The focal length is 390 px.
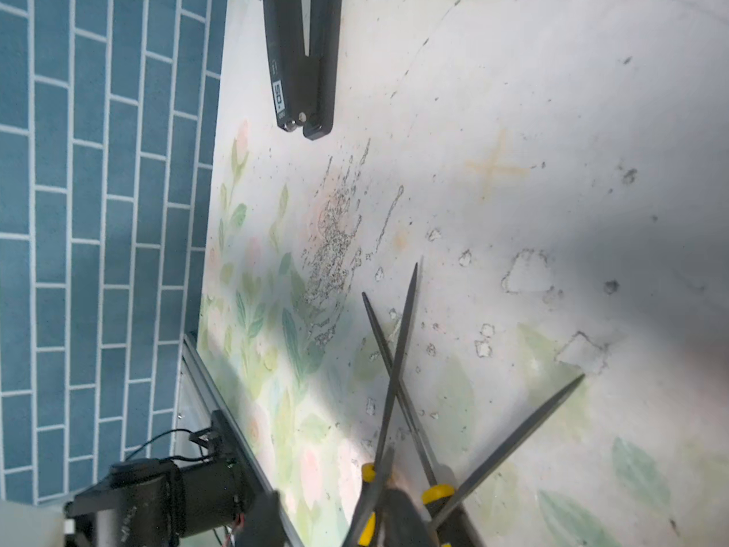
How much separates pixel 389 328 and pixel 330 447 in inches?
4.09

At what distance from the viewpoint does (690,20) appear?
135mm

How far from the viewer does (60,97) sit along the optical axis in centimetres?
45.0

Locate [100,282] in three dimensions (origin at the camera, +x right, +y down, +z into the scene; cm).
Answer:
(-38.8, 1.3, 52.5)

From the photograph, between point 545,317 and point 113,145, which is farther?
point 113,145

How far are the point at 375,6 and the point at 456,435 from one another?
24.2 cm

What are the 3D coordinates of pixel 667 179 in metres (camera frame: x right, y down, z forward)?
(0.095, -0.028, 0.137)

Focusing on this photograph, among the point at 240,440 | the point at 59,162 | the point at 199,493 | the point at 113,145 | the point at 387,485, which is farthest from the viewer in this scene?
the point at 113,145

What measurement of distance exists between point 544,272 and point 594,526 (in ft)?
0.287

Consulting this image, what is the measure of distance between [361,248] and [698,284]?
0.165 meters

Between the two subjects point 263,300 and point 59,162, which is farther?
point 59,162

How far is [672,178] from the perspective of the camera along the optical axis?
13.6 centimetres

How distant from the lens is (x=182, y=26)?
0.521m

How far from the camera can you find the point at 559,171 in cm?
16.3

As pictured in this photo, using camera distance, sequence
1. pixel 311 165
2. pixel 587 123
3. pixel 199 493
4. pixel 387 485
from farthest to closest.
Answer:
pixel 199 493, pixel 311 165, pixel 387 485, pixel 587 123

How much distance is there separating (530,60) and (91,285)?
1.929 feet

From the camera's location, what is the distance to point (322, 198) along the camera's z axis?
0.966 feet

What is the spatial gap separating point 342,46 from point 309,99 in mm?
41

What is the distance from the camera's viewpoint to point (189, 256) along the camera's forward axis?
1.955ft

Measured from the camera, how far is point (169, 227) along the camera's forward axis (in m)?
0.568

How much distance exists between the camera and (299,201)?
322 mm

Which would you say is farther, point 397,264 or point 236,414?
point 236,414

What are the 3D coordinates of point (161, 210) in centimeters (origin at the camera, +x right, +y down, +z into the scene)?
(-30.9, -8.8, 55.5)
